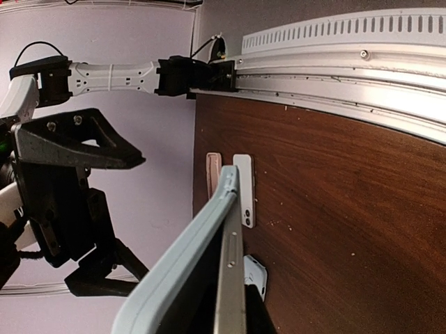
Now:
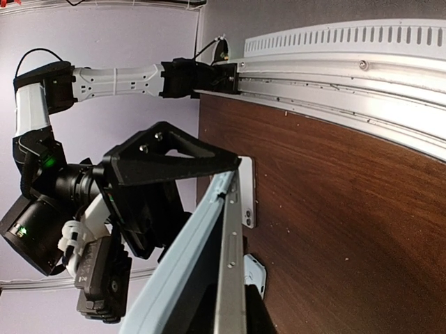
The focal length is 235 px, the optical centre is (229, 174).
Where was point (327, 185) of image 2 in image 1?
[330, 178]
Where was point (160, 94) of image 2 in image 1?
[156, 91]
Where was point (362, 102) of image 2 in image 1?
[364, 92]
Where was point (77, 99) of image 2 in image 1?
[72, 93]
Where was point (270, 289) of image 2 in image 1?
[272, 289]
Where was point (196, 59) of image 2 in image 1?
[193, 58]
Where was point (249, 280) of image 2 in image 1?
[250, 281]
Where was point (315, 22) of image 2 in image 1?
[314, 16]
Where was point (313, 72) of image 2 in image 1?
[313, 64]
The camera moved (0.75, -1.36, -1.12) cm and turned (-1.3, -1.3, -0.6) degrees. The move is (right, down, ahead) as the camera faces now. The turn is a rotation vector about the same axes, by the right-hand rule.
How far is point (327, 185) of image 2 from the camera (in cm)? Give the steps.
In image 1: (330, 178)
Lens distortion: too large to triangulate
Depth ≈ 28.9 cm
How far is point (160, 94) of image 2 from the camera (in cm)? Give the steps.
In image 1: (156, 91)
Lens distortion: too large to triangulate
Depth ≈ 47.0 cm
